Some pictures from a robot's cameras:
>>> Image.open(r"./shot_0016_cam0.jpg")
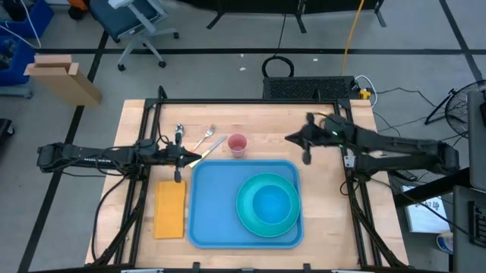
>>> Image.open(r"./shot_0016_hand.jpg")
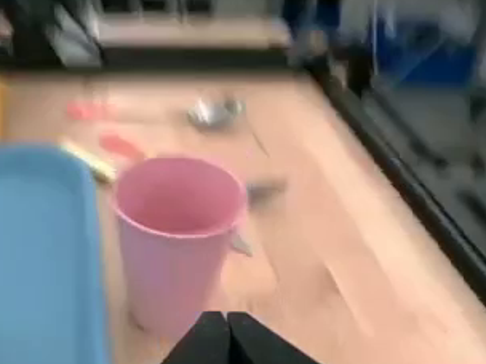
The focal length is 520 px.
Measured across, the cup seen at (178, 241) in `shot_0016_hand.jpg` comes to 2.7 in.
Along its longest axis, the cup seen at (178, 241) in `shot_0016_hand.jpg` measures 4.5 in.
